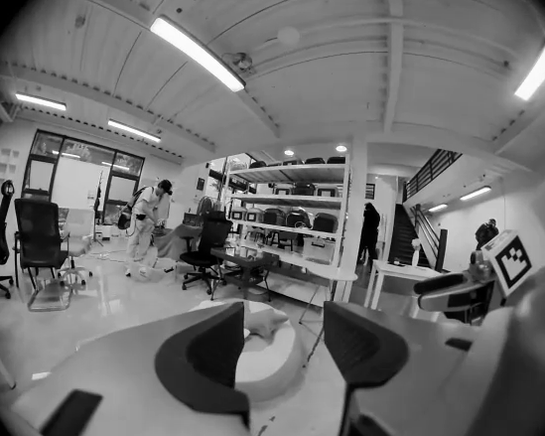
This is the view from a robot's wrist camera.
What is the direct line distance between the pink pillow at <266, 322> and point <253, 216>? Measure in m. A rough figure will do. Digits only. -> 1.8
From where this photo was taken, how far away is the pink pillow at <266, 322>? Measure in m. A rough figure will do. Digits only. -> 0.9
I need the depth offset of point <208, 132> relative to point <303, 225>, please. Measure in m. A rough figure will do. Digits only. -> 1.2
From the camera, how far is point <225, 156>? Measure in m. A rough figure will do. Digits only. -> 3.9
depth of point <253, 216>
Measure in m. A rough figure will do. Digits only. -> 2.5
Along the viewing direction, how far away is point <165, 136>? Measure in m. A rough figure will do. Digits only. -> 3.4
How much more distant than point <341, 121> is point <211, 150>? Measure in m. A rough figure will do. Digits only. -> 1.7
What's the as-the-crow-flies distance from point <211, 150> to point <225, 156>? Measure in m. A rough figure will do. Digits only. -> 0.4
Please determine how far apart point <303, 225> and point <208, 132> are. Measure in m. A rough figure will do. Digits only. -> 3.1
